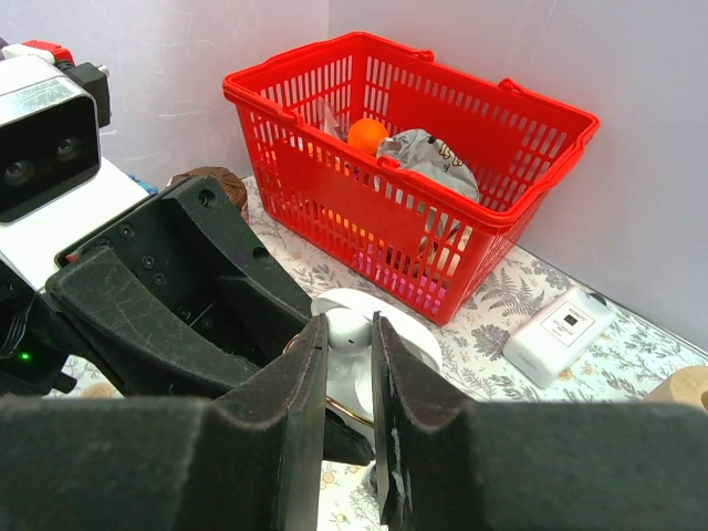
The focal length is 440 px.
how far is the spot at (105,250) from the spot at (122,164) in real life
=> ~26.0 in
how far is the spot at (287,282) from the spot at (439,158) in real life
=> ~20.7 in
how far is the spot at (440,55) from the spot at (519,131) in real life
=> ~7.5 in
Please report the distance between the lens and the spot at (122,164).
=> ~28.1 in
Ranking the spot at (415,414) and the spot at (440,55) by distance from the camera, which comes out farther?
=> the spot at (440,55)
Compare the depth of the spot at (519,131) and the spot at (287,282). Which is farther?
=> the spot at (519,131)
